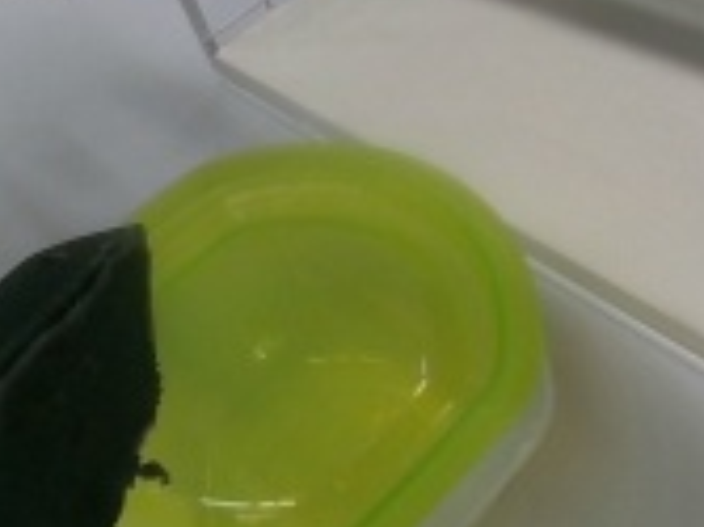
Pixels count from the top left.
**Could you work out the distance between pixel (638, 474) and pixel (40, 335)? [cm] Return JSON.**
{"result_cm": 16.3}

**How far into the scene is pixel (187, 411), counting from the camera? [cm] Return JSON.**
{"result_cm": 18.6}

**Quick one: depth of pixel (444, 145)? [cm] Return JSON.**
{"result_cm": 26.9}

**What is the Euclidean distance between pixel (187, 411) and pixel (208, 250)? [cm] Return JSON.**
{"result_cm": 3.7}

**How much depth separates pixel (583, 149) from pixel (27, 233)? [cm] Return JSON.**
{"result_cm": 6.4}

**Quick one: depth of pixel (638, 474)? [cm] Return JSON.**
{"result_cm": 20.5}

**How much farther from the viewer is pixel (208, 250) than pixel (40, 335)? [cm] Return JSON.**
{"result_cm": 12.8}

